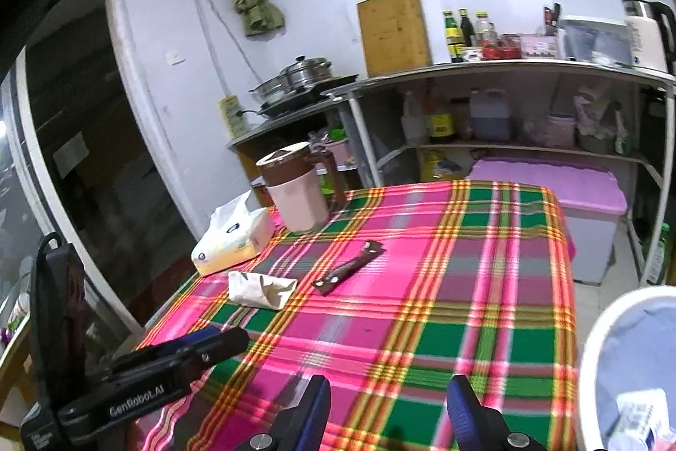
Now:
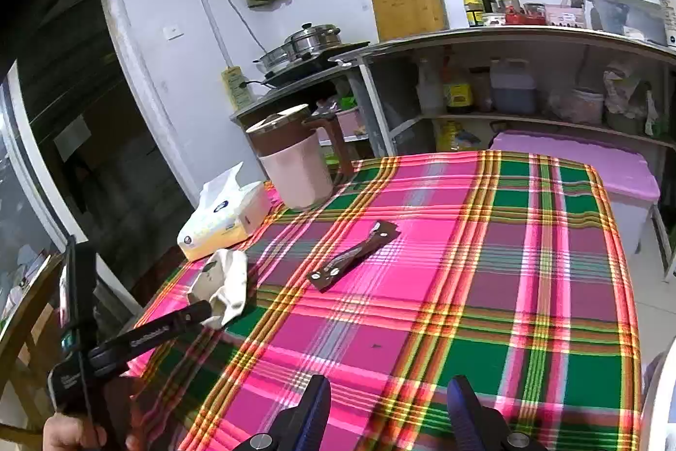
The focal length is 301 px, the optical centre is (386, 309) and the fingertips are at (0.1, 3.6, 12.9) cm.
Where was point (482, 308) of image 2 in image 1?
[448, 301]
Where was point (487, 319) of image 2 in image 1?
[451, 308]
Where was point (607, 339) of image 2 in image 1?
[544, 317]
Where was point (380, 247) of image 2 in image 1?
[370, 261]
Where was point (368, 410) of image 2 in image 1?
[362, 374]
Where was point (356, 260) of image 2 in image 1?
[351, 271]
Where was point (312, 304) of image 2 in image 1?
[317, 305]
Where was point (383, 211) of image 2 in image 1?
[372, 233]
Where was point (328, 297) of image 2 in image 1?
[330, 299]
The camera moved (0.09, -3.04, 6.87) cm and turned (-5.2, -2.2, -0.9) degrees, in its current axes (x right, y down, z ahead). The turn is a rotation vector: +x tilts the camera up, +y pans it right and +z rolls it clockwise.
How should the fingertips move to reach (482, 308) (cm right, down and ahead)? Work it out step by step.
In image 1: (448, 301)
Lens distortion: small
Without the rotation = (448, 301) rotated by (5.2, 2.2, 0.9) degrees = (461, 274)
Disparity in y = 274 - 308 = -34 px
Pixels from centre = 274 - 309 = -35 px
Depth = (focal length * move down - pixels from centre * move ahead) / disparity = (301 * (-3.04) - (-35) * 6.87) / (-34) = (-915.04 - (-240.45)) / (-34) = -674.59 / (-34) = 19.8 cm
Right of the camera: about 6.6 cm
Down from the camera: about 0.0 cm
Offset = (right, down, depth) - fingertips = (6.6, 0.0, 19.8) - (0.1, 3.6, 12.9) = (6.5, -3.6, 6.9) cm
Would the fingertips close on that exact spot? no
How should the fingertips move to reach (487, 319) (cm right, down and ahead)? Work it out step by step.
In image 1: (451, 308)
Lens distortion: small
Without the rotation = (451, 308) rotated by (5.2, 2.2, 0.9) degrees = (464, 282)
Disparity in y = 282 - 319 = -37 px
Pixels from centre = 282 - 309 = -27 px
Depth = (focal length * move down - pixels from centre * move ahead) / disparity = (301 * (-3.04) - (-27) * 6.87) / (-37) = (-915.04 - (-185.49)) / (-37) = -729.55 / (-37) = 19.7 cm
Right of the camera: about 6.9 cm
Down from the camera: about 0.7 cm
Offset = (right, down, depth) - fingertips = (6.9, 0.7, 19.7) - (0.1, 3.6, 12.9) = (6.8, -2.9, 6.8) cm
Would the fingertips close on that exact spot? no
